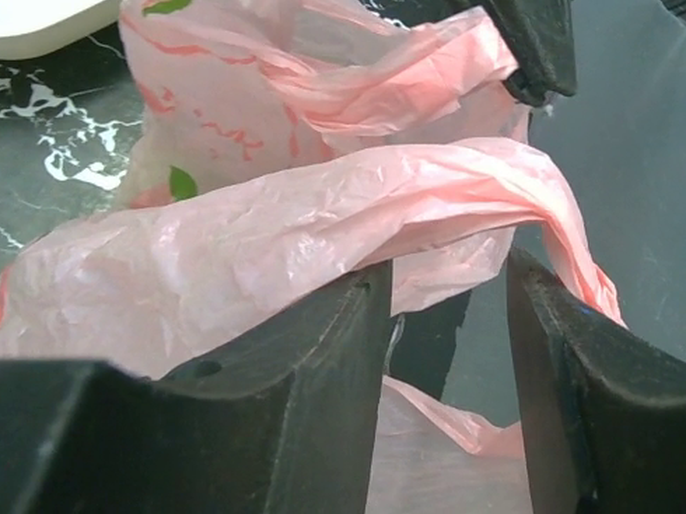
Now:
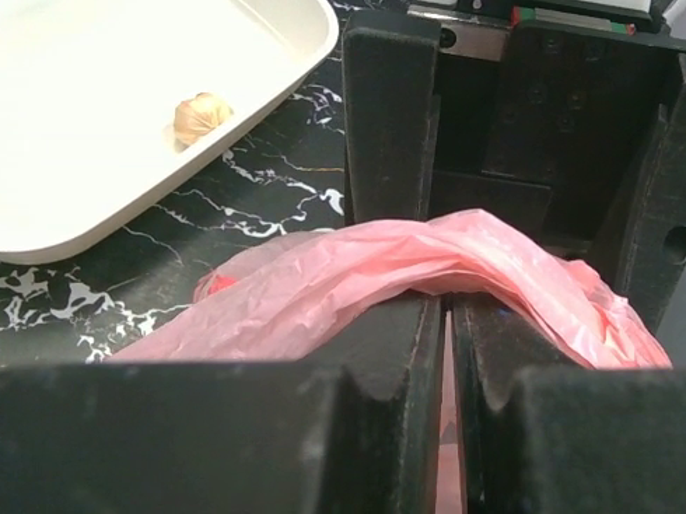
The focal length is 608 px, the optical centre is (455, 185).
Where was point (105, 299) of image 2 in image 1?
[68, 104]
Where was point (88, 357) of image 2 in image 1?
[48, 158]
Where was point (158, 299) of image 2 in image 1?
[121, 111]
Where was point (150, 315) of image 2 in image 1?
[112, 126]
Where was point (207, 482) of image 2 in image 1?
on the gripper
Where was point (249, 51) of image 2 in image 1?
out of view
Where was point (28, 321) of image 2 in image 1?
out of view
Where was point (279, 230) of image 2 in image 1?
hidden
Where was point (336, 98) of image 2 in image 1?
out of view
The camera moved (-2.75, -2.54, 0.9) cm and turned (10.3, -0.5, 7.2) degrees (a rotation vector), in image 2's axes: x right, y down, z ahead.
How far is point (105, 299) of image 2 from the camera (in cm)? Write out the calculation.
Match in image 1: (68, 104)
Lens distortion: small
With the camera's turn undone = (68, 104) rotated by (-10.3, 0.5, -7.2) degrees = (75, 262)
Disparity in y = 262 - 299 = -37 px
Pixels from centre = 262 - 185 = 77 px
Depth = (focal length · move down - pixels from centre · move ahead) / disparity = (608 · (-2.54) - 77 · 0.9) / (-37) = (-1544.32 - 69.3) / (-37) = -1613.62 / (-37) = 43.6 cm
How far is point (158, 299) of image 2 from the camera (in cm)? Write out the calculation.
Match in image 1: (121, 111)
Lens distortion: small
With the camera's turn undone = (121, 111) rotated by (-10.3, 0.5, -7.2) degrees = (128, 262)
Disparity in y = 262 - 299 = -37 px
Pixels from centre = 262 - 185 = 77 px
Depth = (focal length · move down - pixels from centre · move ahead) / disparity = (608 · (-2.54) - 77 · 0.9) / (-37) = (-1544.32 - 69.3) / (-37) = -1613.62 / (-37) = 43.6 cm
